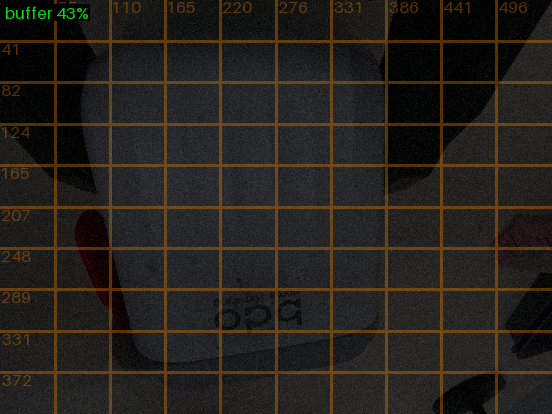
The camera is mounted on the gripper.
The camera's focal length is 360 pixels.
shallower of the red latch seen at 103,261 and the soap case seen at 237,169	soap case
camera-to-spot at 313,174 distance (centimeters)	7.0
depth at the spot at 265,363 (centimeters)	8.7
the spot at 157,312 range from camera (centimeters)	7.8
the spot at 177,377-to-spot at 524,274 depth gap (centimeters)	21.5
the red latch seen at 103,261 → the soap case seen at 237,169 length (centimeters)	5.2
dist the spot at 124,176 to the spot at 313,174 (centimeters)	3.5
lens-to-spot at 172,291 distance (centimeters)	7.5
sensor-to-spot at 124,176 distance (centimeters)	6.7
